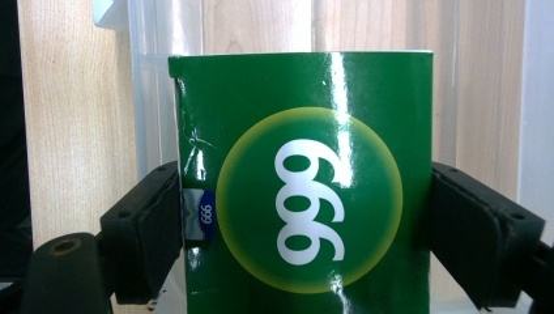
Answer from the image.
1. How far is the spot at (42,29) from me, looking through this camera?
17.5 centimetres.
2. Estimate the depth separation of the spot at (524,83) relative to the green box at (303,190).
13.0 centimetres.
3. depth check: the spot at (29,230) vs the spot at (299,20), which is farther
The spot at (29,230).
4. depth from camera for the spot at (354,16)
19.0 centimetres.
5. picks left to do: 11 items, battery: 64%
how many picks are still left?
there are 11 items left to pick.
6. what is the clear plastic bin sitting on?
a light wooden surface
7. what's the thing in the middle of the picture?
it's a green box with a round yellow-green logo and white numbers on it.
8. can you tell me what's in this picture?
a black two-fingered gripper is holding a green box marked 999 above a clear plastic bin on a light wooden surface.
